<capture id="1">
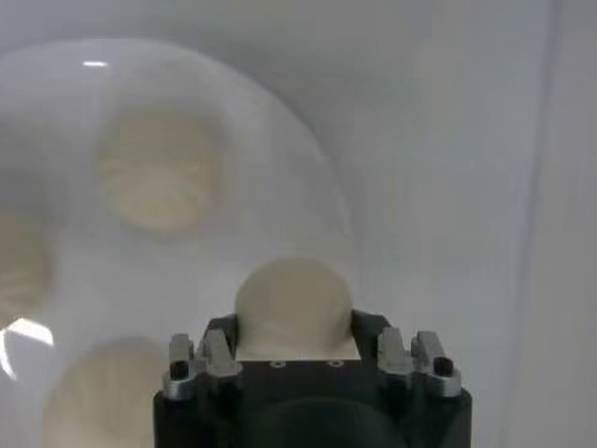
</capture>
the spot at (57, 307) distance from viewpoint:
24.0 centimetres
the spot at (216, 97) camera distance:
25.8 centimetres
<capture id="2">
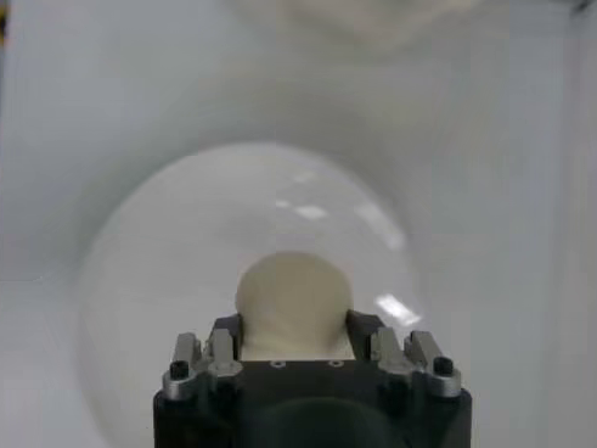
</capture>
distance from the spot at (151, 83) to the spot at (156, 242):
13.4 centimetres
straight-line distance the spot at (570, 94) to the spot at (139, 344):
53.3 centimetres
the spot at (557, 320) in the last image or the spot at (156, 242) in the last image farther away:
The spot at (557, 320) in the last image
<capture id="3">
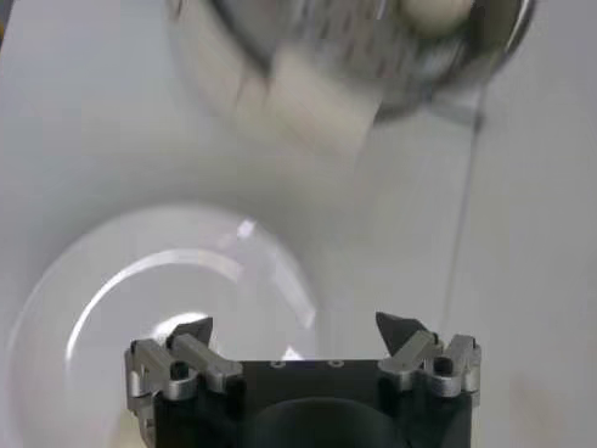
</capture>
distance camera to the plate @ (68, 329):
37.1 centimetres
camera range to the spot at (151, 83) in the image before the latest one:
33.3 centimetres
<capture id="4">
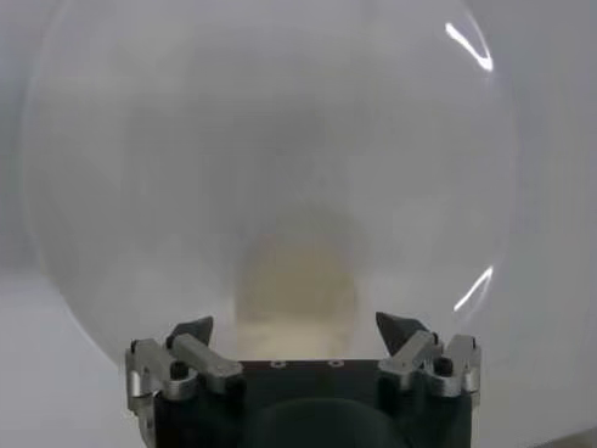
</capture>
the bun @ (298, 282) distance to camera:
26.4 centimetres
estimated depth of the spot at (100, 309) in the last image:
22.2 centimetres
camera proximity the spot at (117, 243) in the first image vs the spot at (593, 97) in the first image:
The spot at (117, 243) in the first image
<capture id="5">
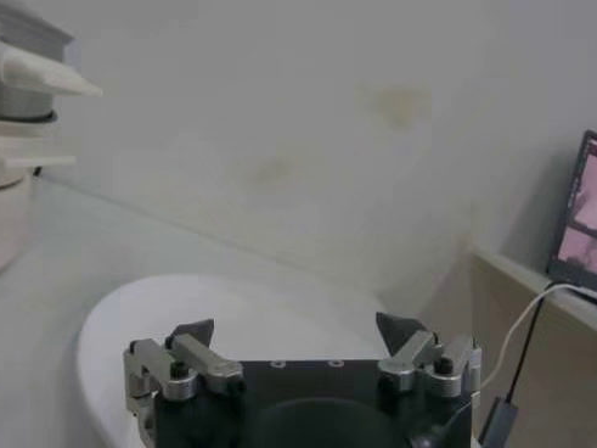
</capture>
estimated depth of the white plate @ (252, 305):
46.3 centimetres
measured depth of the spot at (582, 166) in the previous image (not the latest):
34.7 centimetres
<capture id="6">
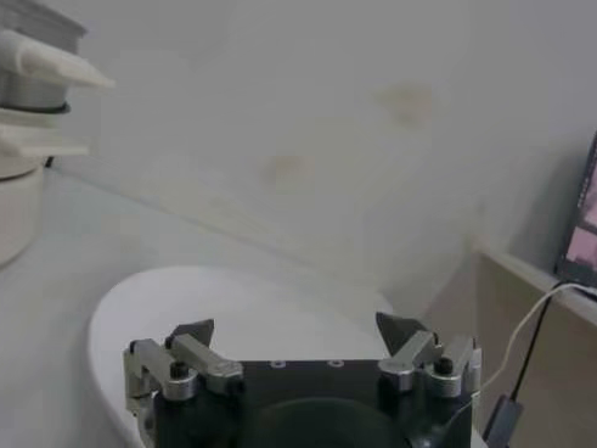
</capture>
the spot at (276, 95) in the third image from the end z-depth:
25.5 centimetres
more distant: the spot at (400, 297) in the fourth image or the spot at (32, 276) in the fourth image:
The spot at (400, 297) in the fourth image
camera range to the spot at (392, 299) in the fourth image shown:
28.6 centimetres
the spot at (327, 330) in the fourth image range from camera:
27.2 centimetres
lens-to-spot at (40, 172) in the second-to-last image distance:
61.7 centimetres
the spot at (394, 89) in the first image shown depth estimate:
32.2 centimetres
